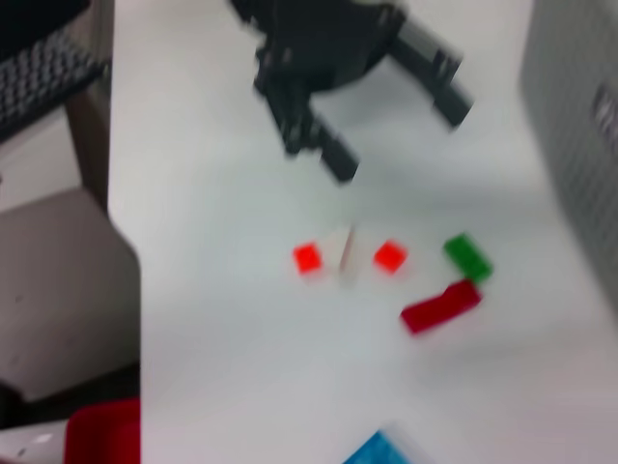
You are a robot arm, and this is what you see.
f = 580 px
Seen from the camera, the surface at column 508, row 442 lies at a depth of 12.7 inches.
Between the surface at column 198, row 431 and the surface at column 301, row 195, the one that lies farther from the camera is the surface at column 301, row 195.
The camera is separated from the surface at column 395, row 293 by 14.9 inches.
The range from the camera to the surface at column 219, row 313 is 15.0 inches.
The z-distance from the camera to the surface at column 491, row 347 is 13.8 inches.
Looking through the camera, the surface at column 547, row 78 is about 14.0 inches away.
